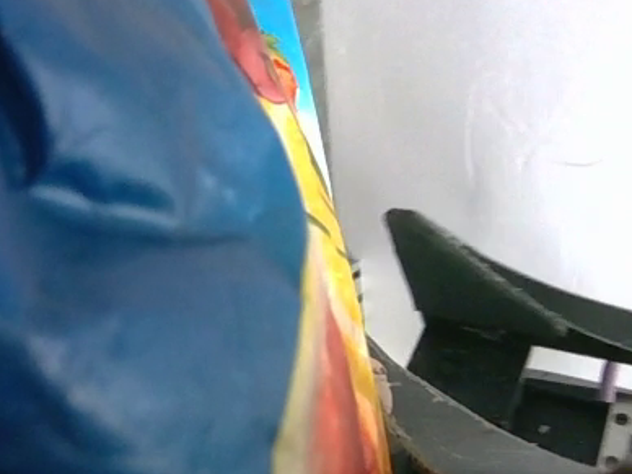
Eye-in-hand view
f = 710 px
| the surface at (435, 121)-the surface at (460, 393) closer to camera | the surface at (460, 393) |
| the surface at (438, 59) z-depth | 71.7 centimeters |
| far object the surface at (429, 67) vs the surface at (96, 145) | the surface at (429, 67) |
